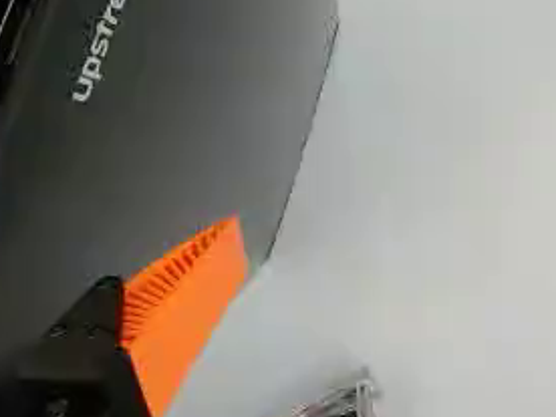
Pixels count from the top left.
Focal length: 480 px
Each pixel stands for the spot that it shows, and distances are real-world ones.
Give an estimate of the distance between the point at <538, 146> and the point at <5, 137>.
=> 35.2in
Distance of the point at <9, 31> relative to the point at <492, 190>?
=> 33.4in
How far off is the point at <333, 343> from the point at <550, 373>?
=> 16.3in
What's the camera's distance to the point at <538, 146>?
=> 33.3in
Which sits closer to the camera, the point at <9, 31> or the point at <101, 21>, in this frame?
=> The point at <9, 31>
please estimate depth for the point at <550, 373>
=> 33.9in
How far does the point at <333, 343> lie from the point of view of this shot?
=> 35.9in
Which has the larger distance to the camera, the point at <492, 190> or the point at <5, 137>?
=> The point at <492, 190>
